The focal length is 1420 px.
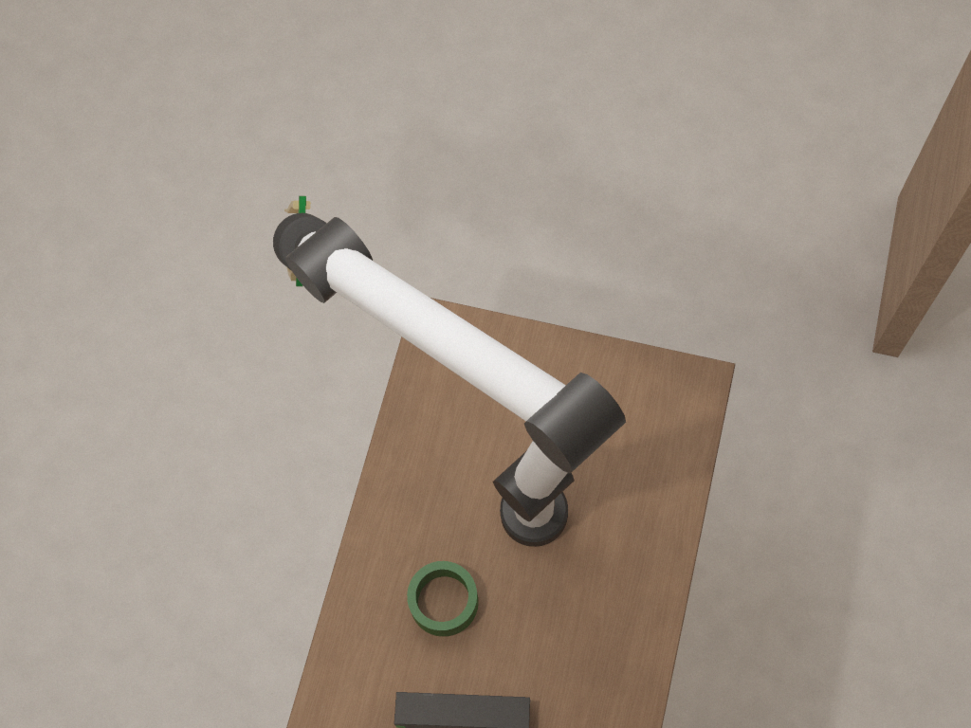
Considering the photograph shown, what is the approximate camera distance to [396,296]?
172.1 cm

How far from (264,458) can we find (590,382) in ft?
4.96

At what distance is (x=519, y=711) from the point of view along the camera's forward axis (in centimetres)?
197.8

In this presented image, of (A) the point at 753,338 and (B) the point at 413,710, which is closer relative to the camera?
(B) the point at 413,710

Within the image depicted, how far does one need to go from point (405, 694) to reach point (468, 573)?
192 millimetres

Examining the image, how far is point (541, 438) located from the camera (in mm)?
1556

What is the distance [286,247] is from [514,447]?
1.559 feet

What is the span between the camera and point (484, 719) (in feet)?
6.48

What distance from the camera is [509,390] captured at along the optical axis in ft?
5.24

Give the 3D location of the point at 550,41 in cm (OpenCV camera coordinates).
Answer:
(15.0, -74.7, 328.5)

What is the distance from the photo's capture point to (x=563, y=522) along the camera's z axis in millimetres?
2080

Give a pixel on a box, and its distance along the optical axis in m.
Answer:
(460, 711), 1.981 m

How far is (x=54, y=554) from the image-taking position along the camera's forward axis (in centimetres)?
288.2

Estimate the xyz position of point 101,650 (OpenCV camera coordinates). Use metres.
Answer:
(-0.758, 0.567, 2.807)

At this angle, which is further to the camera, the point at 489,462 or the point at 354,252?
the point at 489,462

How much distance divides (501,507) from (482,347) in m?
0.51

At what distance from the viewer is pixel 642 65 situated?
3252mm

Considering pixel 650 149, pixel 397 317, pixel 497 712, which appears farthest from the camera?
pixel 650 149
